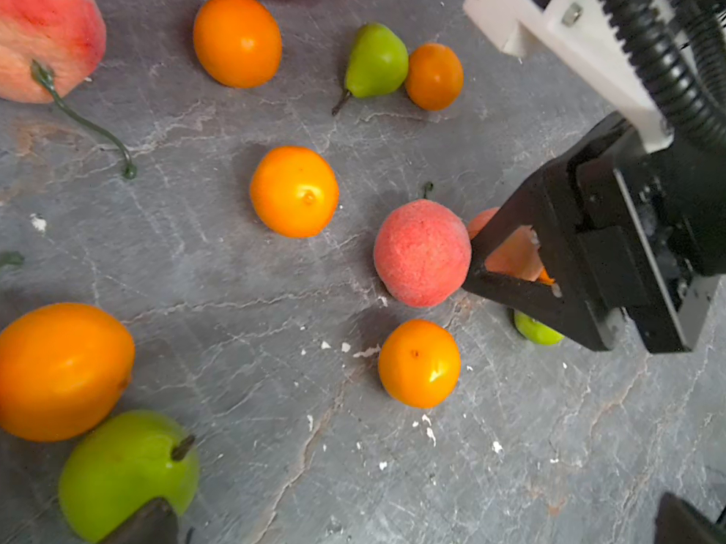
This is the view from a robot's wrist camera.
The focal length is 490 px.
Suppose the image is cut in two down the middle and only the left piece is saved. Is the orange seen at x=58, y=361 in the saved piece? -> yes
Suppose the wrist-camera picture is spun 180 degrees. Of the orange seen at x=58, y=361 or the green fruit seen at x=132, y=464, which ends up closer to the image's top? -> the green fruit
